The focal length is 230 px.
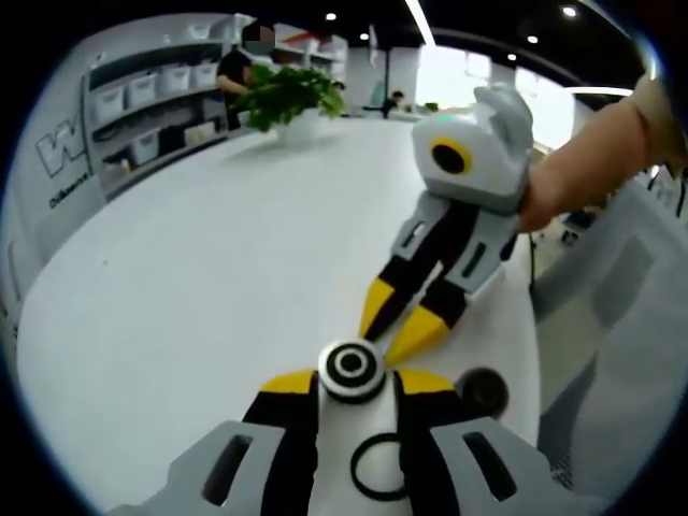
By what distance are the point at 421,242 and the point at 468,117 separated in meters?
0.09

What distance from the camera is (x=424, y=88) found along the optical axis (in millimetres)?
3428

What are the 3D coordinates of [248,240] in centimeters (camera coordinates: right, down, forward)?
(-12.6, -3.0, 26.0)

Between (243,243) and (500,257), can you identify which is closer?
(500,257)

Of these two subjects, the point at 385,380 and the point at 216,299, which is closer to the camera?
the point at 385,380

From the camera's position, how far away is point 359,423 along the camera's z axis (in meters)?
0.12

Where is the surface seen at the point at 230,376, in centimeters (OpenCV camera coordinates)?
(-8.8, 8.1, 13.5)

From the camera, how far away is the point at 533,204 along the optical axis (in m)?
0.14

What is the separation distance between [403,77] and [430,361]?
513.9cm

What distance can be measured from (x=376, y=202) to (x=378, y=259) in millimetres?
134

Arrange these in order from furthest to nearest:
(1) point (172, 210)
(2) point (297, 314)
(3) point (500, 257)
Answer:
1. (1) point (172, 210)
2. (2) point (297, 314)
3. (3) point (500, 257)

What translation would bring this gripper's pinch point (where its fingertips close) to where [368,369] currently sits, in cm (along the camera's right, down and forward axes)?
(0.7, 0.5, 1.3)

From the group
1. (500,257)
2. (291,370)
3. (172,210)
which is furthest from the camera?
(172,210)

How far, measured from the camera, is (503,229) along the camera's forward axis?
12.2cm

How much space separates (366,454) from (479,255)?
141mm

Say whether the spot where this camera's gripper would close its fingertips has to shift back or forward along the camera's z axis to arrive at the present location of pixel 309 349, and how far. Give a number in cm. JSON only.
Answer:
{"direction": "forward", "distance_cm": 4.2}

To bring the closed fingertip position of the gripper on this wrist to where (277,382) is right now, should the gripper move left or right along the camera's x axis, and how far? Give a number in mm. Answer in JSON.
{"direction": "left", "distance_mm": 38}

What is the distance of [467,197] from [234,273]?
0.730ft

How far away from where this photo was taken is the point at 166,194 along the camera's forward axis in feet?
1.39

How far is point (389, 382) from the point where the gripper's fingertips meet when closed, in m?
0.04

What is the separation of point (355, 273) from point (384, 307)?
6.9 cm

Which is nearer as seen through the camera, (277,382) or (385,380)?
(277,382)

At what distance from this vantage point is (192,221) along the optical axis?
0.30 m

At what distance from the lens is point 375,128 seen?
1.02m

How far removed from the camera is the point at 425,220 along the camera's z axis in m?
0.16

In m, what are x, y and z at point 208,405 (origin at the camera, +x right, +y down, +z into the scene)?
(-0.101, 0.099, 0.114)

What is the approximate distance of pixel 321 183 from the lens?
0.39m
